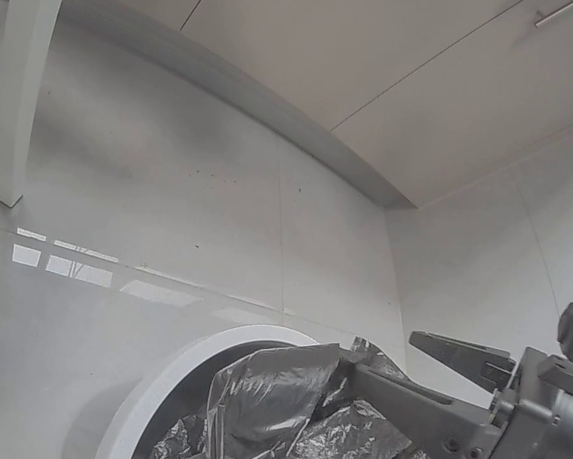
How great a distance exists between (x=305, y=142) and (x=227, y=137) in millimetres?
247

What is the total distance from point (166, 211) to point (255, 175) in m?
0.246

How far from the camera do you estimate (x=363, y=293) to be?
81.5 cm

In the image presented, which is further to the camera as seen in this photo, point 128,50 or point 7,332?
point 128,50

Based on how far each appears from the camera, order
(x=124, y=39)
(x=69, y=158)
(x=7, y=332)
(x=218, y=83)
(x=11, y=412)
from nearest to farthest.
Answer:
(x=11, y=412)
(x=7, y=332)
(x=69, y=158)
(x=124, y=39)
(x=218, y=83)

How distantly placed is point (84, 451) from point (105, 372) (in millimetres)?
98

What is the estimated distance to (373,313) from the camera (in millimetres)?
814

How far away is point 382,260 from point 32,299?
870 millimetres

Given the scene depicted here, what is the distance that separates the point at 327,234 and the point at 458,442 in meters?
0.686

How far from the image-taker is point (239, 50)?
1.897ft

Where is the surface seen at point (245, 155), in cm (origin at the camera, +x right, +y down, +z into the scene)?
(-8.2, -15.6, 69.7)

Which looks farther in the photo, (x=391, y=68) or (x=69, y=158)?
(x=391, y=68)

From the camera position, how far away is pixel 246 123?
0.752m

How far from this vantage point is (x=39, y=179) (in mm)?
363

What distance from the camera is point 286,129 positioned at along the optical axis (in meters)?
0.816

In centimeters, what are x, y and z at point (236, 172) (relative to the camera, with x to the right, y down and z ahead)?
(-9.6, -11.4, 65.2)

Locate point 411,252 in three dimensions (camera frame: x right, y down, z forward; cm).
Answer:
(36.6, 5.8, 97.2)

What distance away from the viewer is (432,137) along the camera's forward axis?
771mm

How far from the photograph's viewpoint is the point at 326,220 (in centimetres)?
81.9

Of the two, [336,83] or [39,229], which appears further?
[336,83]

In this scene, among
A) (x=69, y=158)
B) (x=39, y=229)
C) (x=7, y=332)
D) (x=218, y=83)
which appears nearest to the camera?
(x=7, y=332)

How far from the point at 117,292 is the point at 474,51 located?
0.740 metres

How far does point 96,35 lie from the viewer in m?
0.547
